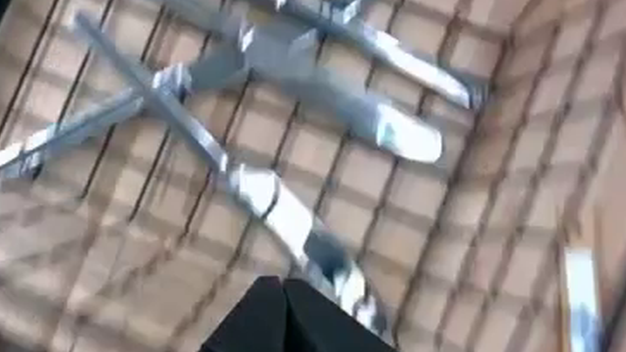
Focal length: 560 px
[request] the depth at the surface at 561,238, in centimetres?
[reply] The camera is 28.5 centimetres from the surface at 561,238.
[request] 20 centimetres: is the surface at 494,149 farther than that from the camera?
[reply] Yes.
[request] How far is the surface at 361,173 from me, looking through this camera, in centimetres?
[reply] 28.8 centimetres, roughly.
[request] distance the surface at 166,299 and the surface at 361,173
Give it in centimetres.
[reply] Best guess: 11.8 centimetres.
